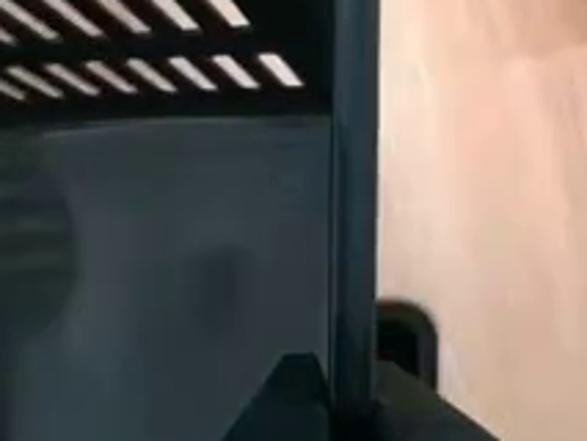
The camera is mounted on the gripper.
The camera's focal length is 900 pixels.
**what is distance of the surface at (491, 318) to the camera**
The camera is 23.5 cm from the surface at (491, 318).

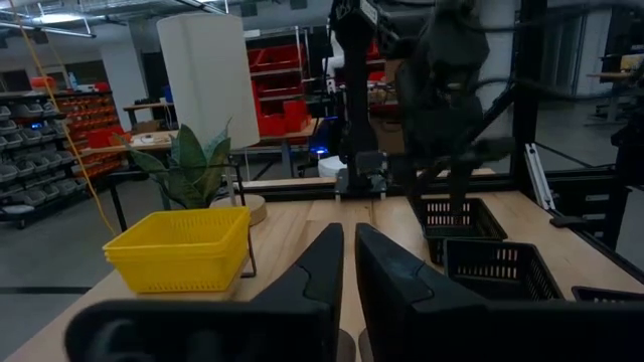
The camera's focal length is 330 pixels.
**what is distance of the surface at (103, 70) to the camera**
The camera is 462.2 cm from the surface at (103, 70).

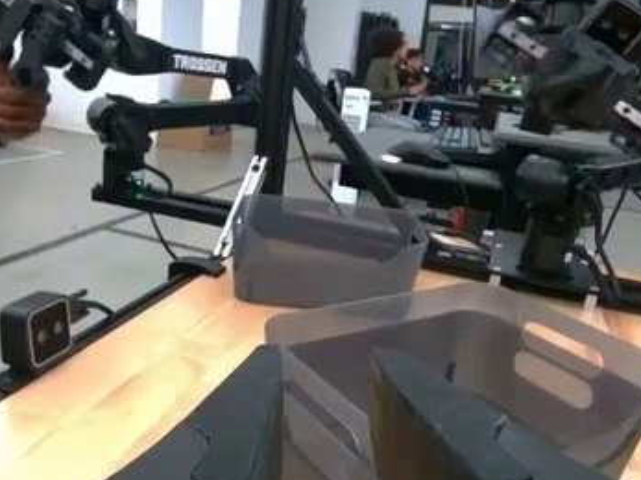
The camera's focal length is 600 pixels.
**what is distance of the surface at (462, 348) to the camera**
The camera is 43.7 cm from the surface at (462, 348).

